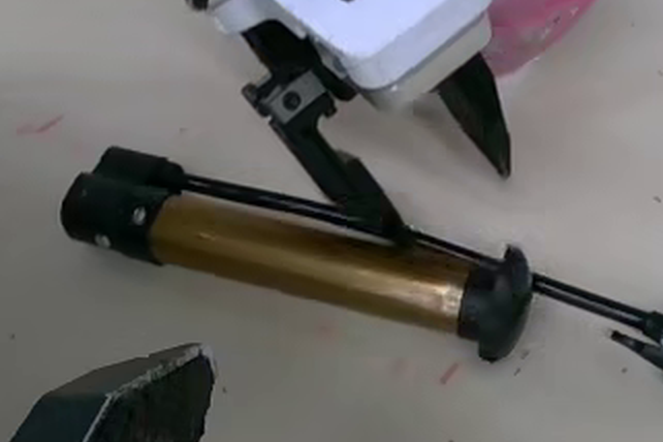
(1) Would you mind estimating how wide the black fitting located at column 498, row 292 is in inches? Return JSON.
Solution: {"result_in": 0.9}
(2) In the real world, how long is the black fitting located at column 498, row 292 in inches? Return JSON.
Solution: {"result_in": 1.6}
